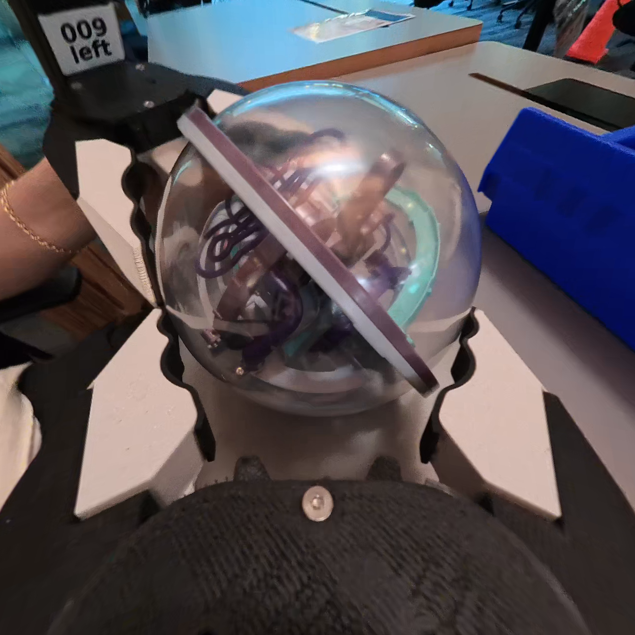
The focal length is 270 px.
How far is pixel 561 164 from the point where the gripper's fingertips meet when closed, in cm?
19.6

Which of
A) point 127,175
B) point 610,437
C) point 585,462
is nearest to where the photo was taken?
point 585,462

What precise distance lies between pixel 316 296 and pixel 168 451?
0.06m

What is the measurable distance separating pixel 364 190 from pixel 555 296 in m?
0.23

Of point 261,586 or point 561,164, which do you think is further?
point 561,164

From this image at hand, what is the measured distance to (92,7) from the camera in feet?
0.47

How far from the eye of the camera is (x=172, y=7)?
7.080 ft

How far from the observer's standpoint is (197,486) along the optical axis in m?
0.17

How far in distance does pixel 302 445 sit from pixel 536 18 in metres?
2.74

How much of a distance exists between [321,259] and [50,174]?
12.92 inches

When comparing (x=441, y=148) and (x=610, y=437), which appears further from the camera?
(x=610, y=437)

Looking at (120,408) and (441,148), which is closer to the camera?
(120,408)

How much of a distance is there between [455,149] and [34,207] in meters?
0.46

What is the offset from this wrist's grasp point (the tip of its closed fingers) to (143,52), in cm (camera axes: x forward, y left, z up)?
(212.8, 149.1, 225.8)

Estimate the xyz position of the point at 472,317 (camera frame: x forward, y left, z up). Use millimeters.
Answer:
(110, -64, 0)

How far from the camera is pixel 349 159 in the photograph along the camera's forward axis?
0.284 ft

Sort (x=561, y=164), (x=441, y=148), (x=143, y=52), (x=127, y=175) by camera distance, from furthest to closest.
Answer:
1. (x=143, y=52)
2. (x=561, y=164)
3. (x=127, y=175)
4. (x=441, y=148)

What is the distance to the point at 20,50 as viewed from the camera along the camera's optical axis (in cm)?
350.2

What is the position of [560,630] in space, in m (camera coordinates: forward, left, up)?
(0.037, -0.034, -0.043)

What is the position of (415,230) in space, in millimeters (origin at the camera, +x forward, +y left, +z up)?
(89, -33, 29)

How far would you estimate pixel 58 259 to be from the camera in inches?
9.86

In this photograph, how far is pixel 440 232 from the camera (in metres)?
0.09

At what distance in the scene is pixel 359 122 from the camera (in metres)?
0.09

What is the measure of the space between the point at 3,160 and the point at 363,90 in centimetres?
81.9

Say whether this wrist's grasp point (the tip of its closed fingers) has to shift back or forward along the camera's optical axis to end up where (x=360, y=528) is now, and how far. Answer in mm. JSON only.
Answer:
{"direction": "back", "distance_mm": 106}

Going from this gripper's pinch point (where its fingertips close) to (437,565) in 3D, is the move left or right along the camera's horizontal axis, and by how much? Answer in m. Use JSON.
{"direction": "right", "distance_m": 0.019}

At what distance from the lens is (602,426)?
0.17 metres
